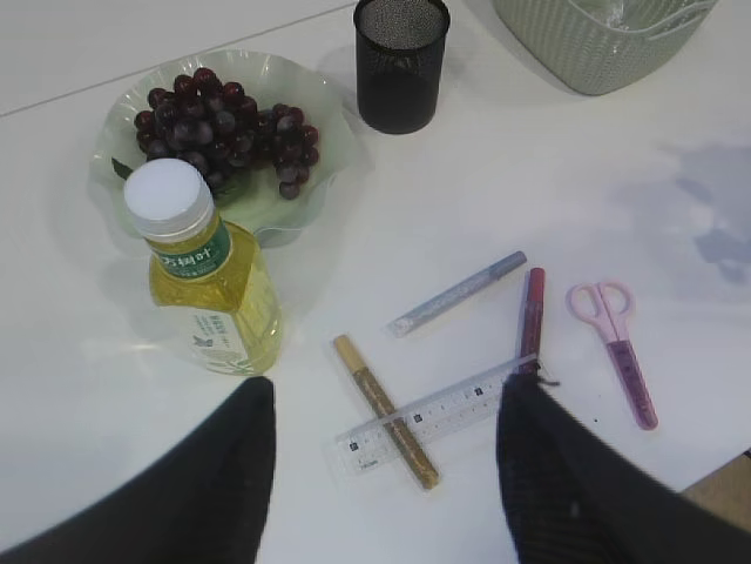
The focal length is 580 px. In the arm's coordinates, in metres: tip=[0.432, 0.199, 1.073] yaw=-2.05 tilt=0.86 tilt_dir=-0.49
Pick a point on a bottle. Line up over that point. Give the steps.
Bottle: at (209, 282)
Going straight down, the gripper lands at: (372, 524)
Error right in the image ≈ -0.096 m
Error up in the image ≈ 0.115 m
Image right, in the arm's axes = (cos(yaw), sin(yaw)) = (cos(-2.05), sin(-2.05)) = (-0.461, -0.887)
Image up, in the arm's axes = (-sin(yaw), cos(yaw)) = (0.887, -0.461)
Move = error right * image right + error up * image up = -0.096 * (-0.461, -0.887) + 0.115 * (0.887, -0.461) = (0.146, 0.032) m
New position = tip + move = (0.432, 0.199) + (0.146, 0.032) = (0.578, 0.231) m
Distance to move = sqrt(0.146^2 + 0.032^2) = 0.149 m
Lined up before the move (within 0.02 m)? 0.149 >= 0.02, so no
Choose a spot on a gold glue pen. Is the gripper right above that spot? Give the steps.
Gold glue pen: at (397, 429)
Going straight down, the gripper lands at: (372, 524)
Error right in the image ≈ 0.017 m
Error up in the image ≈ 0.062 m
Image right, in the arm's axes = (cos(yaw), sin(yaw)) = (cos(-2.05), sin(-2.05)) = (-0.461, -0.887)
Image up, in the arm's axes = (-sin(yaw), cos(yaw)) = (0.887, -0.461)
Move = error right * image right + error up * image up = 0.017 * (-0.461, -0.887) + 0.062 * (0.887, -0.461) = (0.047, -0.044) m
New position = tip + move = (0.432, 0.199) + (0.047, -0.044) = (0.479, 0.155) m
Distance to move = sqrt(0.047^2 + (-0.044)^2) = 0.064 m
Lined up (within 0.02 m)? 0.064 >= 0.02, so no
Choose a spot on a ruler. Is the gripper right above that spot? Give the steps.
Ruler: at (462, 404)
Going straight down, the gripper lands at: (372, 524)
Error right in the image ≈ 0.068 m
Error up in the image ≈ 0.082 m
Image right, in the arm's axes = (cos(yaw), sin(yaw)) = (cos(-2.05), sin(-2.05)) = (-0.461, -0.887)
Image up, in the arm's axes = (-sin(yaw), cos(yaw)) = (0.887, -0.461)
Move = error right * image right + error up * image up = 0.068 * (-0.461, -0.887) + 0.082 * (0.887, -0.461) = (0.041, -0.098) m
New position = tip + move = (0.432, 0.199) + (0.041, -0.098) = (0.473, 0.101) m
Distance to move = sqrt(0.041^2 + (-0.098)^2) = 0.106 m
Lined up (within 0.02 m)? 0.106 >= 0.02, so no
